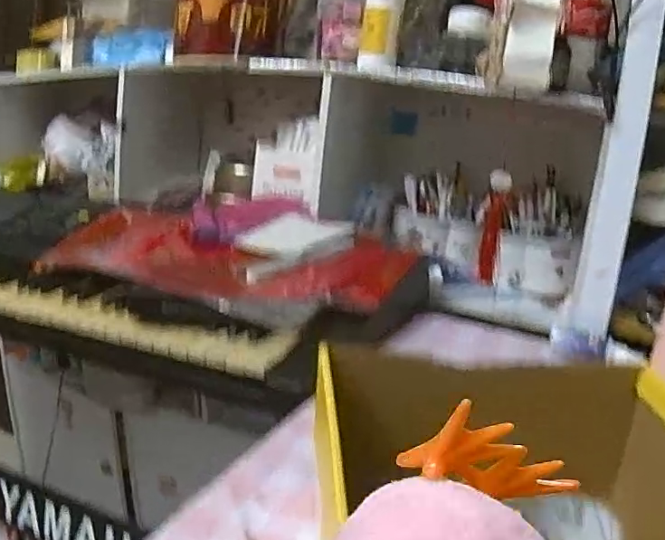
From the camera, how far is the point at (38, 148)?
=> 134.6 cm
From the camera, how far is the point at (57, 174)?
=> 128.8 cm
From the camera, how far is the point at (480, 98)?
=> 109.2 cm
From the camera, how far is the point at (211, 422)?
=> 119.0 cm
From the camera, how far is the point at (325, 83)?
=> 94.5 cm
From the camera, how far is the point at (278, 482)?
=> 48.3 cm
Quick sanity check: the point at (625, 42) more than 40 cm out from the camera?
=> yes
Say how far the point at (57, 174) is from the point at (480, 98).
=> 82.1 cm
